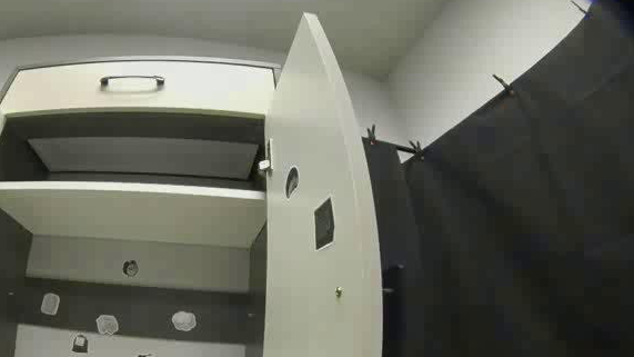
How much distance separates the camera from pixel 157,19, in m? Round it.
Around 1.81m.

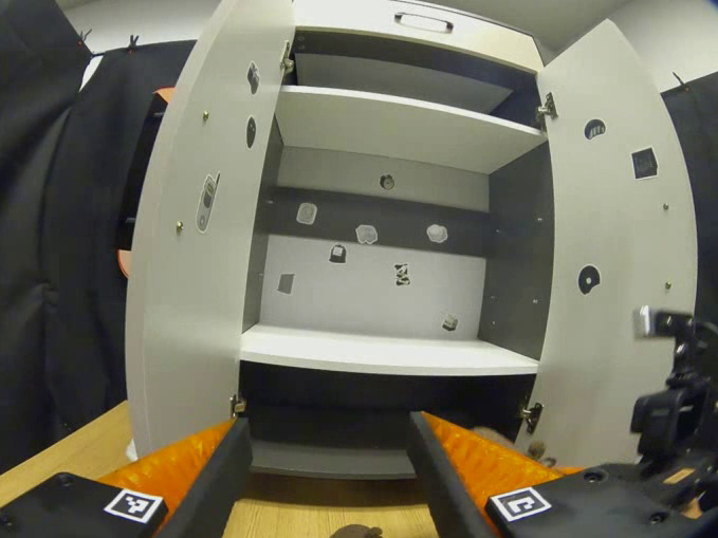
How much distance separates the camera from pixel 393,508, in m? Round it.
Around 0.44m.

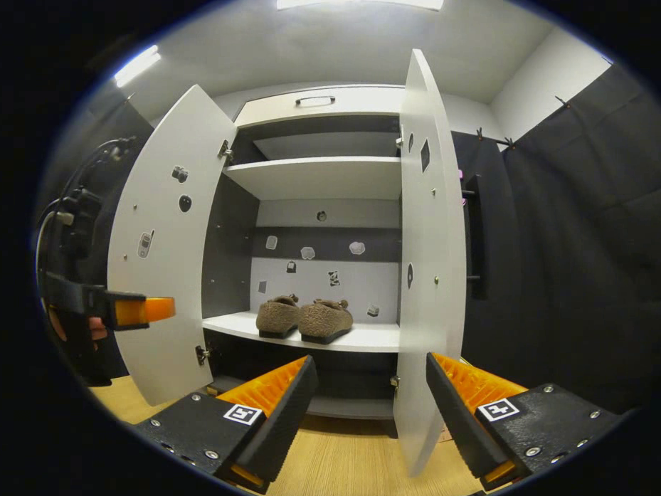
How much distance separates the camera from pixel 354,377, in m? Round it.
Around 0.58m.

